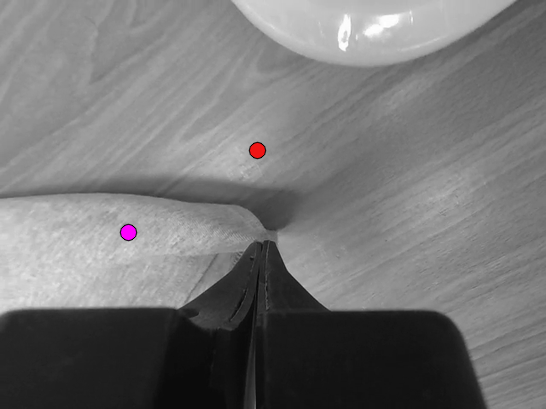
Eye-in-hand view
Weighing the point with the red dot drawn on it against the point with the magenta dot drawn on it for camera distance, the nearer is the point with the red dot drawn on it.
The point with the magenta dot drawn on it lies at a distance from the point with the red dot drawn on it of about 10.4 centimeters.
